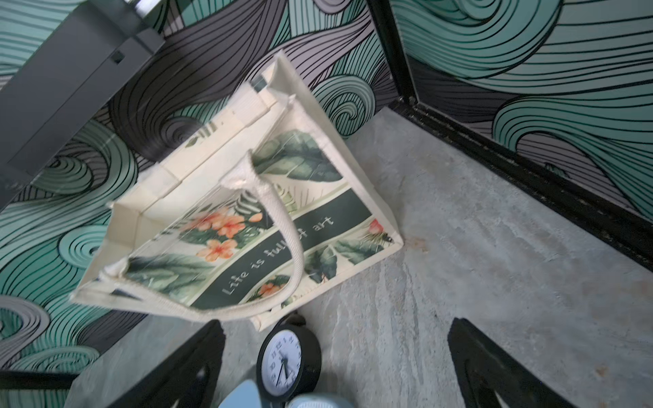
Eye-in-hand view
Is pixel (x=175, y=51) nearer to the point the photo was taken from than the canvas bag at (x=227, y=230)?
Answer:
No.
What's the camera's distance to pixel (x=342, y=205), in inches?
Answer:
Around 10.5 inches.
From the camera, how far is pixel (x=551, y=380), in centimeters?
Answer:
Around 21.5 centimeters.
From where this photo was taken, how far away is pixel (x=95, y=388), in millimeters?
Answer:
Around 540 millimeters.
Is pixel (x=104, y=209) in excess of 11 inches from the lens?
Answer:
Yes.
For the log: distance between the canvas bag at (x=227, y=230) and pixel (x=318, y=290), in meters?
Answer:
Around 0.181 meters.
